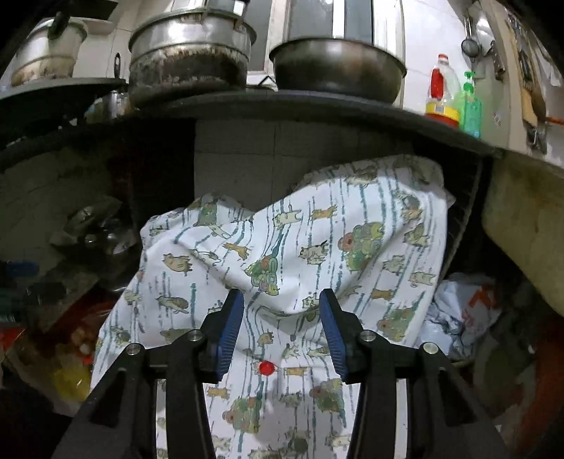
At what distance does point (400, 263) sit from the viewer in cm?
31.0

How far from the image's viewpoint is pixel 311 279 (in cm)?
31.1

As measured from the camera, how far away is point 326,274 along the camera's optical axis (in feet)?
0.99

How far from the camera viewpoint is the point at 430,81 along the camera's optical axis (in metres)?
0.38

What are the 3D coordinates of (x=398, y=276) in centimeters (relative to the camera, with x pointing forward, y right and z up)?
(31.8, 19.3, -6.5)

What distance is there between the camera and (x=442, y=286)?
41.6 cm

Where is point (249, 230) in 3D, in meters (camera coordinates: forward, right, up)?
(0.376, -0.056, 0.013)

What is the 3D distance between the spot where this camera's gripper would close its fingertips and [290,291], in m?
0.18

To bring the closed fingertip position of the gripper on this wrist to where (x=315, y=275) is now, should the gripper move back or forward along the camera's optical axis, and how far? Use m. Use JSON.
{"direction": "forward", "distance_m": 0.180}

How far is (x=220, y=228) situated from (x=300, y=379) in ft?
1.05

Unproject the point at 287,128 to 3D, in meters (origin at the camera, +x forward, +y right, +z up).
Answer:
(0.582, 0.018, 0.321)

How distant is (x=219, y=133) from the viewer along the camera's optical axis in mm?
632

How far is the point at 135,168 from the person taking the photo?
0.44 meters

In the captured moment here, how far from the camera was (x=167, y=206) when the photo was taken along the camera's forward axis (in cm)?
61.1

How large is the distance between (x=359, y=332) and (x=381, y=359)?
0.02 meters

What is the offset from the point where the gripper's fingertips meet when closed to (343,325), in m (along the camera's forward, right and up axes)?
(-0.044, 0.026, -0.001)

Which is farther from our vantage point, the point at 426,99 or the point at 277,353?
the point at 426,99

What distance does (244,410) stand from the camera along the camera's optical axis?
0.28 meters

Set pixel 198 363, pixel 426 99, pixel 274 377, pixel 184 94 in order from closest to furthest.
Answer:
pixel 198 363, pixel 184 94, pixel 274 377, pixel 426 99

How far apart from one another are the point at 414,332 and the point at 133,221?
28.23 inches

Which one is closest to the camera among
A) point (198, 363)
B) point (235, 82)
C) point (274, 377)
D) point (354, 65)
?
point (198, 363)

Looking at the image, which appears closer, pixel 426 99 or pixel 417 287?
pixel 417 287

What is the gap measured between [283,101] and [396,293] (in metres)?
0.35

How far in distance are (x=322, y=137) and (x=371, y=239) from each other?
1.339 feet

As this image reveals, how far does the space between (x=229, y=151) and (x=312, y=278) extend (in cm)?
52.8

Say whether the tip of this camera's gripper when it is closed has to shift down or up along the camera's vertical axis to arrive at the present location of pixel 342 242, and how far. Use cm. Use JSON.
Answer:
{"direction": "up", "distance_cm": 3.1}
